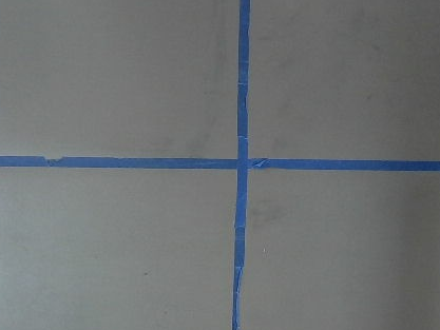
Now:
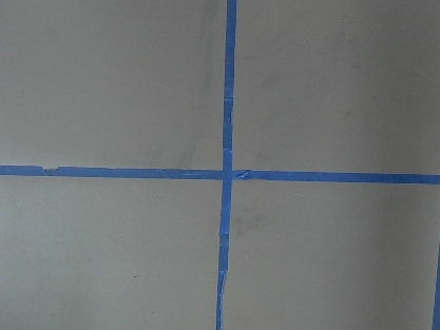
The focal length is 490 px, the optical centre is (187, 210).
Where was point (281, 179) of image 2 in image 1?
[299, 168]
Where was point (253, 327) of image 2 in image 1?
[272, 327]
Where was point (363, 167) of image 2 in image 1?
[386, 154]
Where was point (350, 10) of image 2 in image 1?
out of view
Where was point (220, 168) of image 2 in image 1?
[234, 156]
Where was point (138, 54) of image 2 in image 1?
[146, 36]
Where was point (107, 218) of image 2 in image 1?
[114, 212]
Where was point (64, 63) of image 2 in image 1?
[68, 46]
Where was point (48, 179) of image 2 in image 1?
[50, 171]
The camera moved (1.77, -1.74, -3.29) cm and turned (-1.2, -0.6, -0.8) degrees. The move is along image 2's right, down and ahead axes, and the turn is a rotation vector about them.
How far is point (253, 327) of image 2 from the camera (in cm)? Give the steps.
Same point in image 1: (272, 327)
Lens distortion: small
With the camera's turn undone = (272, 327) rotated by (1.2, 0.6, 0.8) degrees = (275, 318)
Disparity in x = 275 - 253 = 22 px
Pixels from centre = 275 - 187 = 88 px
Depth = (focal length · move right - pixels from centre · move ahead) / disparity = (490 · 1.77 - 88 · (-3.29)) / 22 = (867.3 - (-289.52)) / 22 = 1156.82 / 22 = 52.6 cm
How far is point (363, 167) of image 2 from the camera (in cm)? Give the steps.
Same point in image 1: (386, 154)
Lens distortion: small
With the camera's turn undone = (386, 154) rotated by (1.2, 0.6, 0.8) degrees = (393, 146)
Disparity in x = 393 - 363 = 30 px
Pixels from centre = 393 - 187 = 206 px
Depth = (focal length · move right - pixels from centre · move ahead) / disparity = (490 · 1.77 - 206 · (-3.29)) / 30 = (867.3 - (-677.74)) / 30 = 1545.04 / 30 = 51.5 cm
